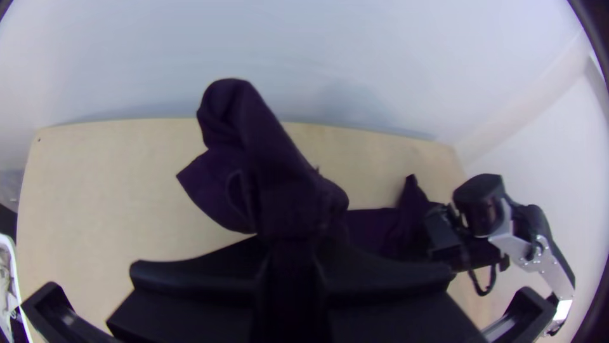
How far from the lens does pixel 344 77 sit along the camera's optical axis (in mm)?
364

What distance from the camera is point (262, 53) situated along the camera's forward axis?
28.5 cm

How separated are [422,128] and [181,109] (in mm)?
683

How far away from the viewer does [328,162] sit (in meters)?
0.391

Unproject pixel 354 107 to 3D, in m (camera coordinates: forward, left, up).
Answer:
(0.453, -0.146, 0.152)

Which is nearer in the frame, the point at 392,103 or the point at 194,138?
the point at 194,138

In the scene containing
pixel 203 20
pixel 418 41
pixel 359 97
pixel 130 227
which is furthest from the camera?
pixel 359 97

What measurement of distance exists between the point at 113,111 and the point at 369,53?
1.491ft

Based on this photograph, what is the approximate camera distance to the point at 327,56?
31.4 cm

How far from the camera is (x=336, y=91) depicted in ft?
1.306

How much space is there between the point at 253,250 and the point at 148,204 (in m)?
0.259

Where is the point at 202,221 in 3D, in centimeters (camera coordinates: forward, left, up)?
(27.5, 11.7, -6.1)

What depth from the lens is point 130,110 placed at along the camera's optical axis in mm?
295

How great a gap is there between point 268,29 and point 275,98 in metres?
0.146

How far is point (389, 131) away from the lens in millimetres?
582

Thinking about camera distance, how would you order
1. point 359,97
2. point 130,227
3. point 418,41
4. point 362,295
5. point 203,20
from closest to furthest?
point 362,295 → point 203,20 → point 130,227 → point 418,41 → point 359,97

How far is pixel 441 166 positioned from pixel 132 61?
0.756 meters

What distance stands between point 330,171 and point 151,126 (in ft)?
1.045

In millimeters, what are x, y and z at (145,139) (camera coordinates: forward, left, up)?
(288, 226, 57)

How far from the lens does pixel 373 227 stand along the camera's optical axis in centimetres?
35.4

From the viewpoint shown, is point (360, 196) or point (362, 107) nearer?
point (360, 196)

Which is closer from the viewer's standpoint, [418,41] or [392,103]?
[418,41]

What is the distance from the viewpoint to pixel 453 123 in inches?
24.58
